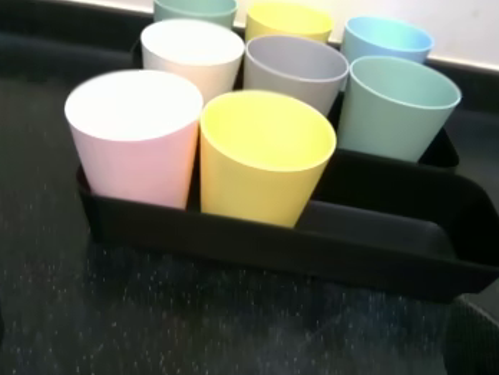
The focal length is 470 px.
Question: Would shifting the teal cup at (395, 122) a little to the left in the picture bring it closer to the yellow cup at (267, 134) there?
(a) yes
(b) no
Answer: (a) yes

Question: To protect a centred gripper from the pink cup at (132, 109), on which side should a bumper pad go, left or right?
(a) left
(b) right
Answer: (a) left

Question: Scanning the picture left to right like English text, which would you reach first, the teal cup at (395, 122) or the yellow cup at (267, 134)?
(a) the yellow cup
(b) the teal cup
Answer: (a) the yellow cup

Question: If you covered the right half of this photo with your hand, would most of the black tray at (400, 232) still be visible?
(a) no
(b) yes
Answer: (a) no

